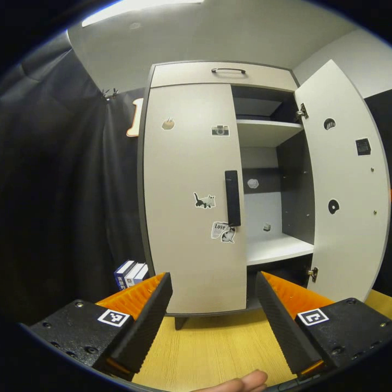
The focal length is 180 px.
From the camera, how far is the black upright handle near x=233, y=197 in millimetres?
386 mm
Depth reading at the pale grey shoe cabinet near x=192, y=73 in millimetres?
436 mm
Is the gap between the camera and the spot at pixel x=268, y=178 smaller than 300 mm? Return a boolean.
false
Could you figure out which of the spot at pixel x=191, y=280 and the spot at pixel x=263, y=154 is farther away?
the spot at pixel x=263, y=154
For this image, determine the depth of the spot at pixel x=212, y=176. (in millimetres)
417 mm
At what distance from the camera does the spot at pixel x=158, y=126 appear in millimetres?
422 mm
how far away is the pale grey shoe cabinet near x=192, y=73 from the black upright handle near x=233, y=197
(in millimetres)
470 mm
